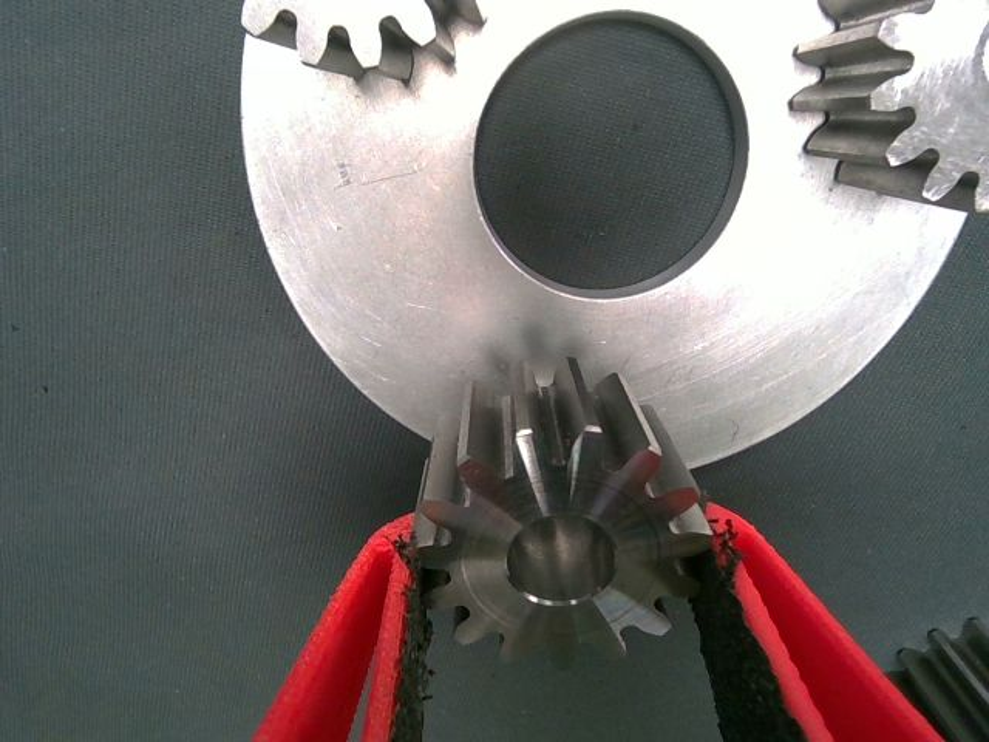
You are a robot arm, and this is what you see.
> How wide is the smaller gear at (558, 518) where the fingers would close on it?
3.9 cm
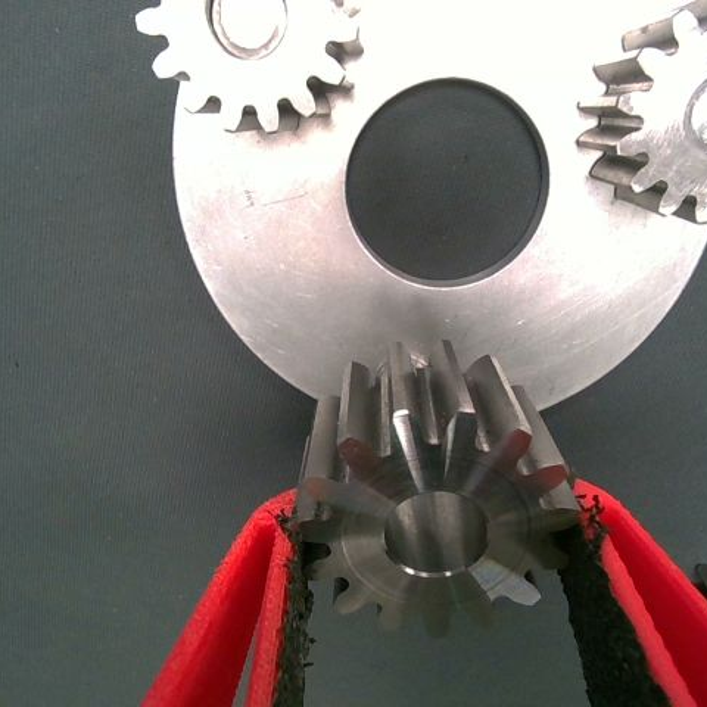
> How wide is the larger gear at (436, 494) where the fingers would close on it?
3.9 cm
